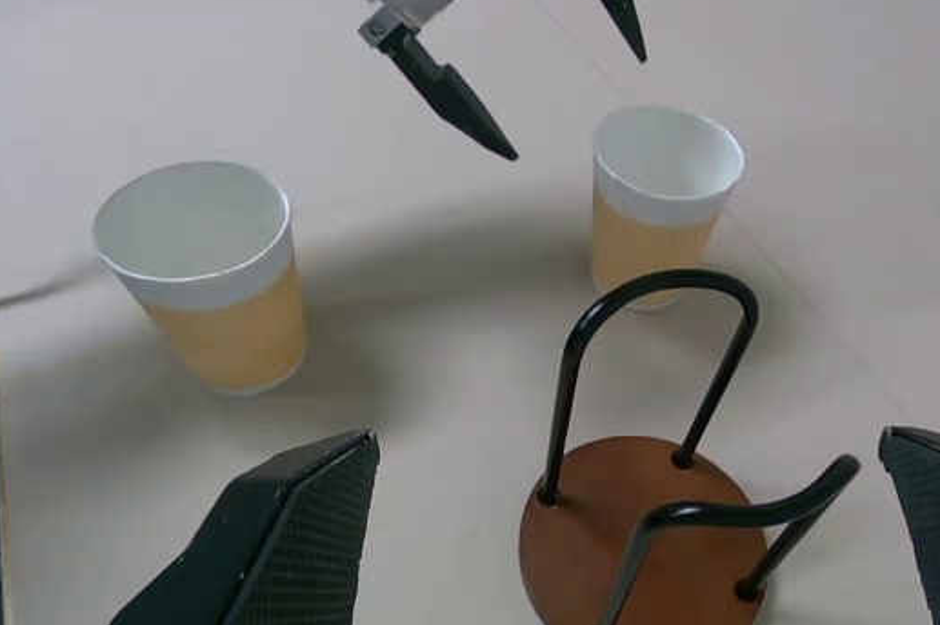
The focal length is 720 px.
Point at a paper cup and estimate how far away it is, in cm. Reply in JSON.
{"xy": [193, 237], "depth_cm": 30.4}
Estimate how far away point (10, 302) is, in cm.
35.0
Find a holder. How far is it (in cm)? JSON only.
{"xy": [602, 504], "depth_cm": 31.1}
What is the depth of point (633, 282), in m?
0.229
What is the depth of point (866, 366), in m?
0.381
